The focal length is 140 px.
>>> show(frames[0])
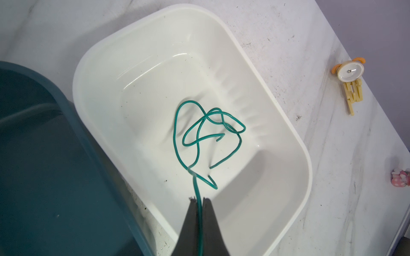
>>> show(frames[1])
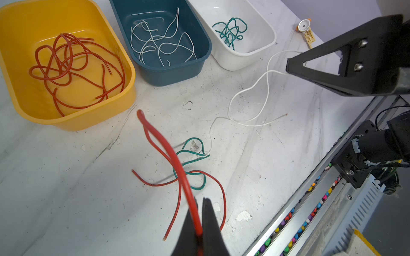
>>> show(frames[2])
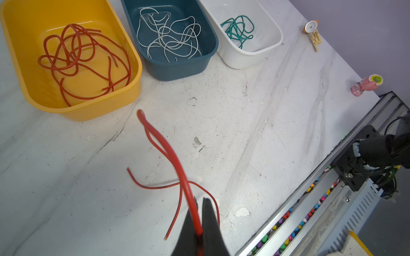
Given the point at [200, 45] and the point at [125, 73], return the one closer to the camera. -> Should be the point at [125, 73].
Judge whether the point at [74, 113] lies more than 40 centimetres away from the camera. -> no
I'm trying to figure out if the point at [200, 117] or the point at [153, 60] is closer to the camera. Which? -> Should be the point at [153, 60].
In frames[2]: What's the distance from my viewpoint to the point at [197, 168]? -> Roughly 27.5 centimetres.
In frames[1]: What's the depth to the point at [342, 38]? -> The depth is 15.2 centimetres.
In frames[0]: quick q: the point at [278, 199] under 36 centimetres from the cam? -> yes
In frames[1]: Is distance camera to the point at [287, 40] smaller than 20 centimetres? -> no
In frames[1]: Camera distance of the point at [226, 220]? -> Approximately 25.1 centimetres.
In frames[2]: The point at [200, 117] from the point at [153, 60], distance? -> Around 13.6 centimetres.
